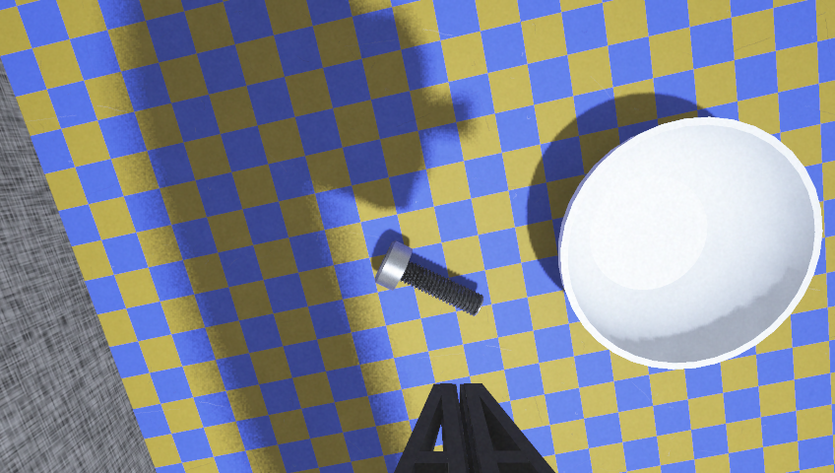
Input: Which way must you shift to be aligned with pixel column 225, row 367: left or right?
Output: left
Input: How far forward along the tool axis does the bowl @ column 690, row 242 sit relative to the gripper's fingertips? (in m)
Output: around 0.11 m
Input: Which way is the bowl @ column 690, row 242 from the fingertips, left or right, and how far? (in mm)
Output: right by 126 mm
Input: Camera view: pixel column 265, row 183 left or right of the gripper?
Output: left
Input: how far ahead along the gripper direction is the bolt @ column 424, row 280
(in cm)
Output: around 10 cm
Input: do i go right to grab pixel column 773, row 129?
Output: yes
